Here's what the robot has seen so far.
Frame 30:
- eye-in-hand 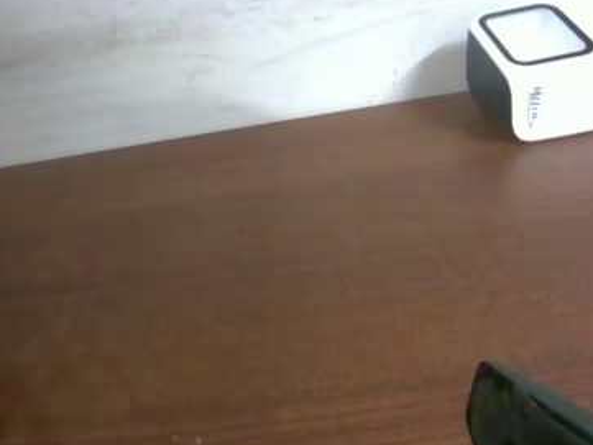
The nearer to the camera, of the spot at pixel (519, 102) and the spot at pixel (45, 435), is the spot at pixel (45, 435).
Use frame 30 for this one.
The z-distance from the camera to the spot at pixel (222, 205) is 48.3cm.
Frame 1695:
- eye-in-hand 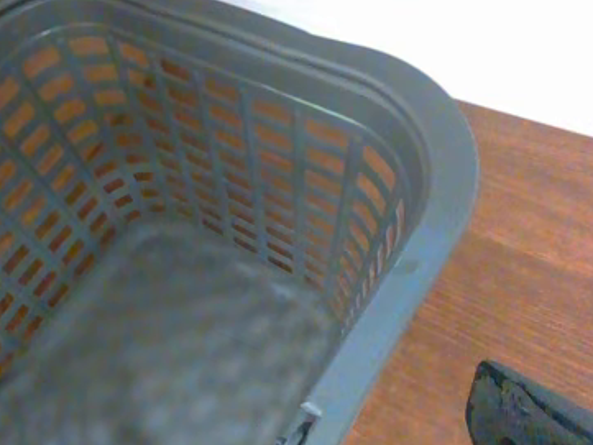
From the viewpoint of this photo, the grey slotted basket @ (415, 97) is 24.3cm away.
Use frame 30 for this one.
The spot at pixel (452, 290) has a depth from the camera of 36.4cm.
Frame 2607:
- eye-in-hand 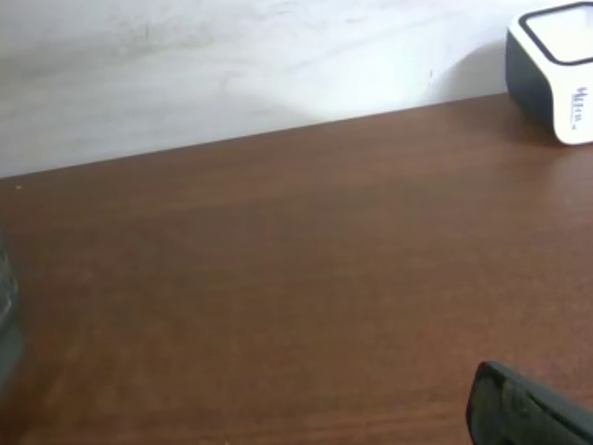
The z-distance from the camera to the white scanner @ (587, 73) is 47.2cm.
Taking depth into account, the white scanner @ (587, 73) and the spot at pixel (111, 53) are 46.5cm apart.
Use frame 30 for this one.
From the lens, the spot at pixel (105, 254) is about 44.0cm away.
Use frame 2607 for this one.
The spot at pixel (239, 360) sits 33.7cm from the camera.
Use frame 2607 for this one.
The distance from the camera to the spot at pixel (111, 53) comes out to 58.2cm.
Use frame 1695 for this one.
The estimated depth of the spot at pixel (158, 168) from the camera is 45.2cm.
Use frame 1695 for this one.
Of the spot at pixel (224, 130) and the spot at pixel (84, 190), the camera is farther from the spot at pixel (84, 190).
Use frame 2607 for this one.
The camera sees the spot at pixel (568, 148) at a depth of 49.7cm.
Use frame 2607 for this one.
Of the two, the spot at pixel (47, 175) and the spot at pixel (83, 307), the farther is the spot at pixel (47, 175).
